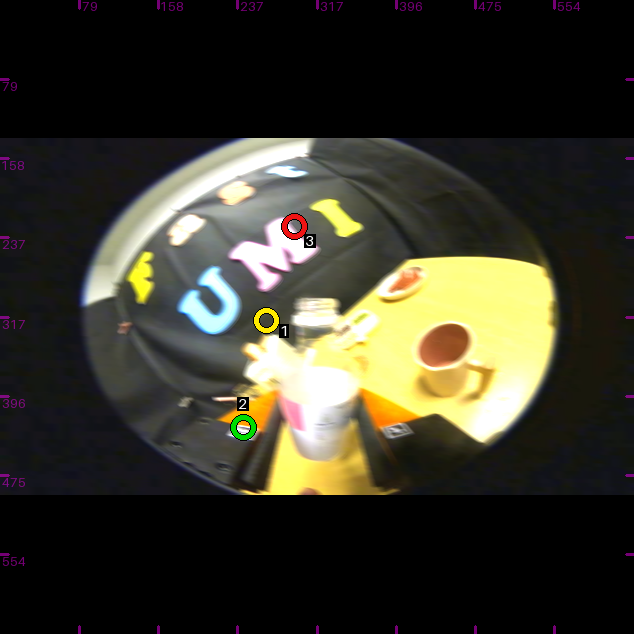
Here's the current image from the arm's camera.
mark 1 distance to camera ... 687 mm
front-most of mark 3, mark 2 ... mark 2
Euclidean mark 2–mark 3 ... 832 mm
